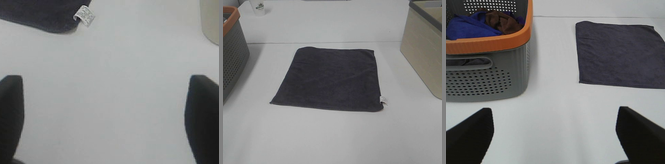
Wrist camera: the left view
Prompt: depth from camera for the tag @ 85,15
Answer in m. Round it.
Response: 0.48 metres.

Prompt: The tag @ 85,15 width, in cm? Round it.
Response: 2 centimetres.

